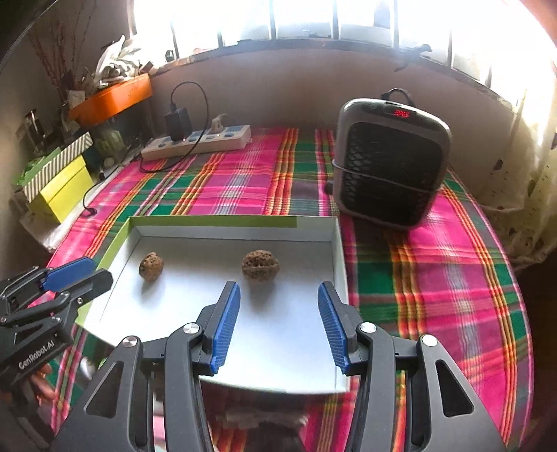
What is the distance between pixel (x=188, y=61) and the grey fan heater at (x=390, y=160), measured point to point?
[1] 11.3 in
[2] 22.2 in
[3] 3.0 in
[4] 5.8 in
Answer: 2
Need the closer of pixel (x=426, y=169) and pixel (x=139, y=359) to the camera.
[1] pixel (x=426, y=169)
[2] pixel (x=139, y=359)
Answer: 2
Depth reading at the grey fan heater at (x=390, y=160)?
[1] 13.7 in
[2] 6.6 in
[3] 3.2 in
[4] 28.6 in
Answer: 2
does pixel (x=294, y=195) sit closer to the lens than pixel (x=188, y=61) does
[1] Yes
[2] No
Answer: 1
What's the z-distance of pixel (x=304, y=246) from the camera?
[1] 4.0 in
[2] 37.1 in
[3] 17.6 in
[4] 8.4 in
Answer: 4
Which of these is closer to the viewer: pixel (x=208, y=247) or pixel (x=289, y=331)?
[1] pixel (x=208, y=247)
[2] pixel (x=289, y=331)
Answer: 2
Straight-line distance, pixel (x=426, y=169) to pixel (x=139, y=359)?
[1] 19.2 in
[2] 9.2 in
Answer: 2
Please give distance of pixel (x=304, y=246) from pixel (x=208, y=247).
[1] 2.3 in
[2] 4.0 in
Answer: 2
